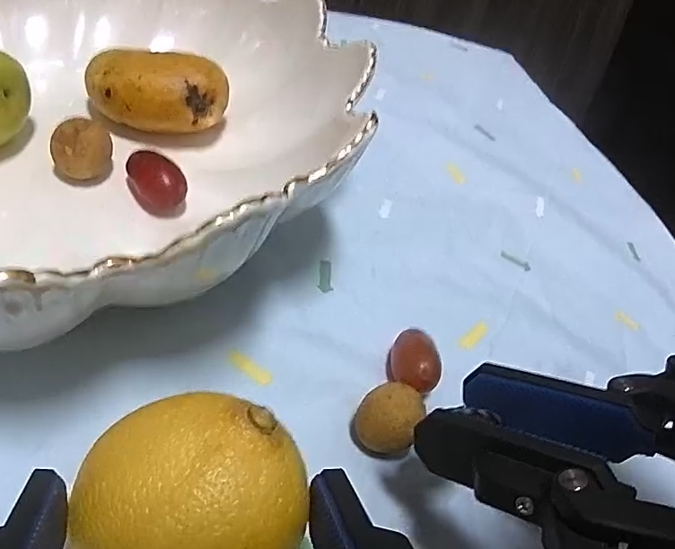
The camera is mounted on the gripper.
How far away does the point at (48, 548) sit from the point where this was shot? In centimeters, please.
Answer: 9cm
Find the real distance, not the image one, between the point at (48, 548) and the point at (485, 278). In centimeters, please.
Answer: 20cm
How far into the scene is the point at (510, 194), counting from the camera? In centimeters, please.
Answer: 29cm
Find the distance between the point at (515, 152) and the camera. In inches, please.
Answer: 13in
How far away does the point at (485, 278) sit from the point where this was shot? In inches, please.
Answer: 9in
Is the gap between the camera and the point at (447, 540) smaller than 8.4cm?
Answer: no
